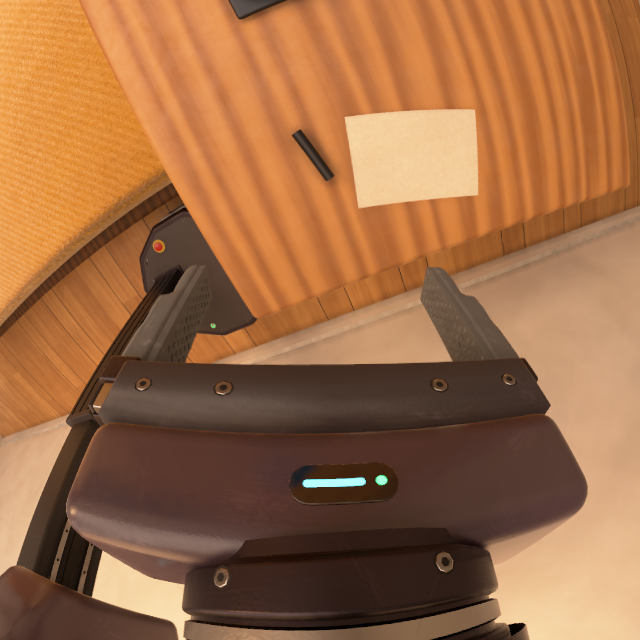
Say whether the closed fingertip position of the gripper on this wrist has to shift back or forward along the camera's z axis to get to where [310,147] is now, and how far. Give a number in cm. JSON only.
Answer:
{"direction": "forward", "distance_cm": 24.3}

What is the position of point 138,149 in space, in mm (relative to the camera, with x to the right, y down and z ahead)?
(-391, -367, 561)

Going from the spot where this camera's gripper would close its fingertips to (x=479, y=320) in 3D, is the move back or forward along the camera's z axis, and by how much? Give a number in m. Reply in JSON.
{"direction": "back", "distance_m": 0.044}

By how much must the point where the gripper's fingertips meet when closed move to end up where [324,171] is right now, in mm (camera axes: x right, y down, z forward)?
(7, -189, 263)

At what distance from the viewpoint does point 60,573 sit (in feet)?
1.002

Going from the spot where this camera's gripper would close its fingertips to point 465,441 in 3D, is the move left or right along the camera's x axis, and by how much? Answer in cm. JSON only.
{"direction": "right", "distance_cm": 3.1}

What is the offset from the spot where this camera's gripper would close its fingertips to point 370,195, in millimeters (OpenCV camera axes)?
(77, -167, 298)

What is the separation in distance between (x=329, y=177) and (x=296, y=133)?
3.10 inches

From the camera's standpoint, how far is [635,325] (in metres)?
0.782

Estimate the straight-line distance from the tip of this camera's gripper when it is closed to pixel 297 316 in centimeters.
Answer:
137.0

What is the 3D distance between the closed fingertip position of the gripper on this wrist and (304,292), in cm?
39.6

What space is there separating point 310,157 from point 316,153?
0.033 feet

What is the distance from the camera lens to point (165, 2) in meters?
0.266

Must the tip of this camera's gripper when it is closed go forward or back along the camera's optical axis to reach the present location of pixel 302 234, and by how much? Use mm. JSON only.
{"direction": "forward", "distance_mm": 333}

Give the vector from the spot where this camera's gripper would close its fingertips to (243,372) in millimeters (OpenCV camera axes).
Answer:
(-17, 32, -87)

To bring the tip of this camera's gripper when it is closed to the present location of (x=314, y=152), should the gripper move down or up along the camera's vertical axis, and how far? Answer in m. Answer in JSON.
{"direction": "up", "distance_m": 0.212}

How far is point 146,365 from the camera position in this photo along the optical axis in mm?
75

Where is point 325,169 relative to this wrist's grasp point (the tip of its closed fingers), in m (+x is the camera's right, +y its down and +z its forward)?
(0.009, -0.192, 0.262)

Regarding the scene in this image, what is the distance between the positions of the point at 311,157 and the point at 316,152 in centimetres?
1.0

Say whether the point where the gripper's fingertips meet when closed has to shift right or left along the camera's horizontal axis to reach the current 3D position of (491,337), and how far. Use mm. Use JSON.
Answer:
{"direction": "right", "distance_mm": 65}
